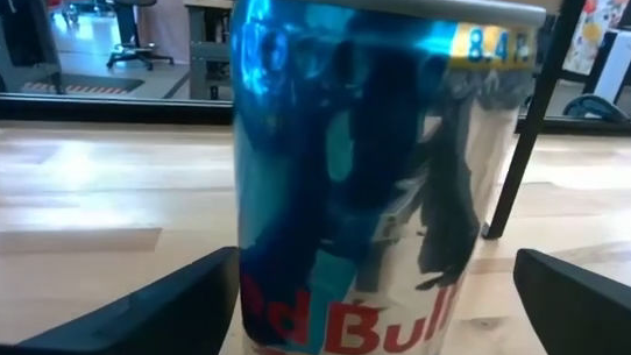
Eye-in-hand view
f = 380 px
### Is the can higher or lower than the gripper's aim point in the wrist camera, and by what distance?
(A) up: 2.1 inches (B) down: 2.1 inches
A

